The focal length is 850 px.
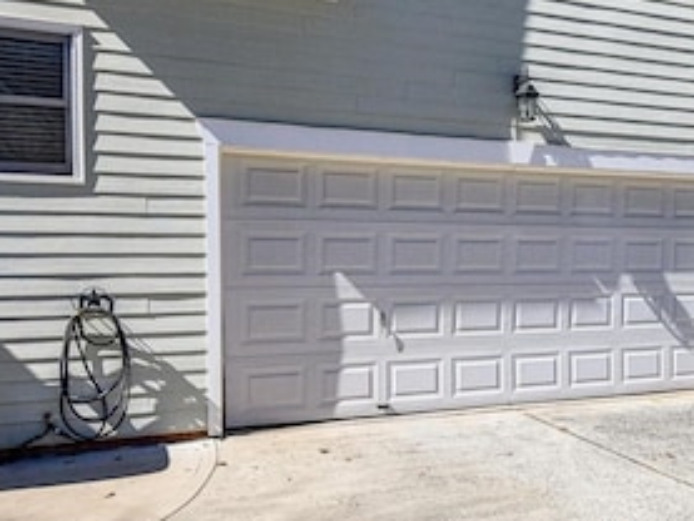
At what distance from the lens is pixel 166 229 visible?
20.5 feet

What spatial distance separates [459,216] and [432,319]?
895mm

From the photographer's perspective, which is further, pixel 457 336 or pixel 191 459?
pixel 457 336

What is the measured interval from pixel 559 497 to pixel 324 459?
5.41 feet

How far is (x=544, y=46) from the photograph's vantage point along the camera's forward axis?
7.09 m

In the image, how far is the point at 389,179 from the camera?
6.92m

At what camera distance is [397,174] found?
22.7 feet

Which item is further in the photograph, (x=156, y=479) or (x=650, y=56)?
(x=650, y=56)

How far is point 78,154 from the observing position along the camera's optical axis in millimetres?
5974

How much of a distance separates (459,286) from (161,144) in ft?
8.75

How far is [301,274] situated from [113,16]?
2281mm

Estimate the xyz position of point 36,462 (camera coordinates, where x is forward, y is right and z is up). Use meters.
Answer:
(5.90, -1.93, -1.26)

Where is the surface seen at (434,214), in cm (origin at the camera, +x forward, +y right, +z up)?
(708, 75, 40)

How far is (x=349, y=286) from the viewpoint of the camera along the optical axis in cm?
683

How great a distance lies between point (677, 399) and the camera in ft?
25.3

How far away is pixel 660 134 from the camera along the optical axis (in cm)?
757

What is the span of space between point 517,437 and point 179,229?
2923 mm

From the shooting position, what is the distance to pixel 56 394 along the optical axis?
6.05 m

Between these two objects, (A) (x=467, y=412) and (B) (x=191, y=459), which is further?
(A) (x=467, y=412)

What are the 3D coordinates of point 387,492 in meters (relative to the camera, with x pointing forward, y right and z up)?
(5.20, 0.26, -1.37)

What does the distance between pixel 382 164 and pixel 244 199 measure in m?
1.13
